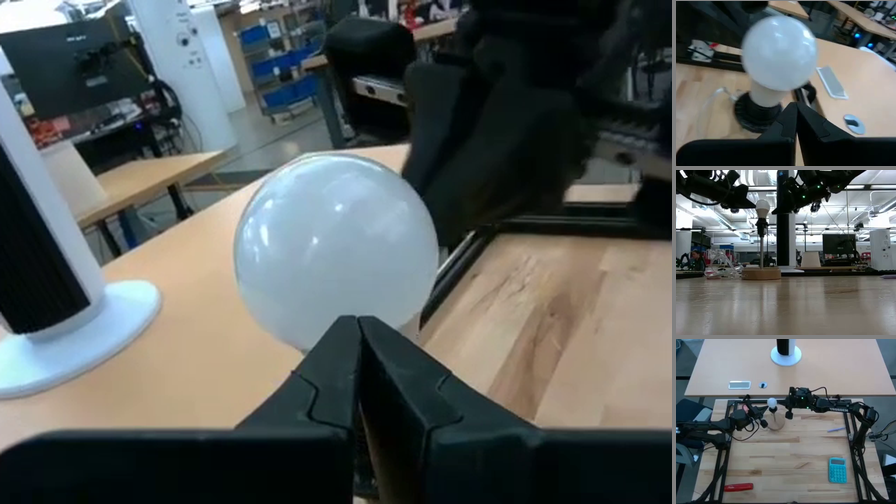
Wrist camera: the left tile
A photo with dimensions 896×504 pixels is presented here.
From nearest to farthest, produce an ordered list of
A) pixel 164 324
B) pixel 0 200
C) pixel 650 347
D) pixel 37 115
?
pixel 650 347, pixel 0 200, pixel 164 324, pixel 37 115

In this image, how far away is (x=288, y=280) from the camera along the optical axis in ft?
0.389

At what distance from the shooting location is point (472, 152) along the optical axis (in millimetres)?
176

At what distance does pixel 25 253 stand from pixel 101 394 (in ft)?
0.777

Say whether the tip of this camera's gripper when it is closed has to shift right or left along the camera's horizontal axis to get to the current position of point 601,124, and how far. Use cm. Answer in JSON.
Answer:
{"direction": "right", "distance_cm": 9.3}

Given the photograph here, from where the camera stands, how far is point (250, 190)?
123.3 cm

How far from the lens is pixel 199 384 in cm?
53.8

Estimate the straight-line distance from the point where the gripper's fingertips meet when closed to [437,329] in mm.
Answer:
432

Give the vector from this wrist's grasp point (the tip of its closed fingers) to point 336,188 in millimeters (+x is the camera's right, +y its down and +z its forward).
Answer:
(-5, -38, 15)

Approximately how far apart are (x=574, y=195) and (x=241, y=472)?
2.613 feet

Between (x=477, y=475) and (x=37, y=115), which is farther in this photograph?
(x=37, y=115)

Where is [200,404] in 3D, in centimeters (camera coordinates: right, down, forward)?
(-15.3, 17.1, 50.2)

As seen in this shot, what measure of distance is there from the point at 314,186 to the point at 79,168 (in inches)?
60.38

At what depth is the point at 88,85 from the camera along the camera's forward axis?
226.9 cm

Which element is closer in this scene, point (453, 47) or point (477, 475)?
point (477, 475)

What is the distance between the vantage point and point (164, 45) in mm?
4281

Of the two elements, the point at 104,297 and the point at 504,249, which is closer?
the point at 504,249

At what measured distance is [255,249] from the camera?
121 mm

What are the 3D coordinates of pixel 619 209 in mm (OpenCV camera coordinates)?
(389, -59, 637)

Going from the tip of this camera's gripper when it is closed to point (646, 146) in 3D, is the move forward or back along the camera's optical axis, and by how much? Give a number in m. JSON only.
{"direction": "forward", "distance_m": 0.057}

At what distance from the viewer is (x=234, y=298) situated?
0.709 meters

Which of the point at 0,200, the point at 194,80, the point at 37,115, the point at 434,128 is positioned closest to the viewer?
the point at 434,128

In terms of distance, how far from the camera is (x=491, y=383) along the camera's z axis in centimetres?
43.3

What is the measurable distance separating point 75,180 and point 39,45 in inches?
49.75

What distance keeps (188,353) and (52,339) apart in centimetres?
25.9

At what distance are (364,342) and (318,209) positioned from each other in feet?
0.143

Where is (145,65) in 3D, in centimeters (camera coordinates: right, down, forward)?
(-103.3, -100.9, 239.8)
